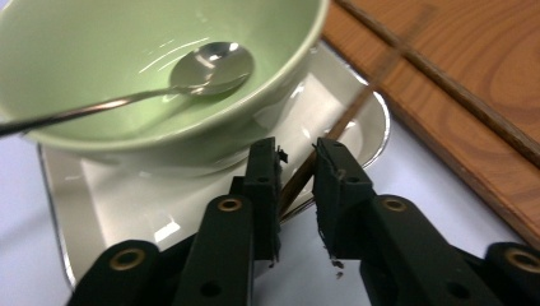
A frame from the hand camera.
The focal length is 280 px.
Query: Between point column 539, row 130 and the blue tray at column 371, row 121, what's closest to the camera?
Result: blue tray not found
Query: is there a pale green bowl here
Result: yes
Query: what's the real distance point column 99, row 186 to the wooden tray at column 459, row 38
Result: approximately 0.216 m
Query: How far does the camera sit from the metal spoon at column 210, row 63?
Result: approximately 0.146 m
